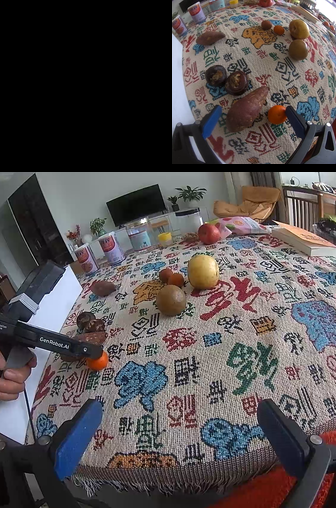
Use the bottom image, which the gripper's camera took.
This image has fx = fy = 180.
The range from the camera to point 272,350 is 19.4 cm.
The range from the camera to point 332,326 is 18.3 cm.
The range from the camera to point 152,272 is 44.8 cm.
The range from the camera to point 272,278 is 29.4 cm.
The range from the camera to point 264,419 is 8.9 cm.
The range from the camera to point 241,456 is 12.9 cm.
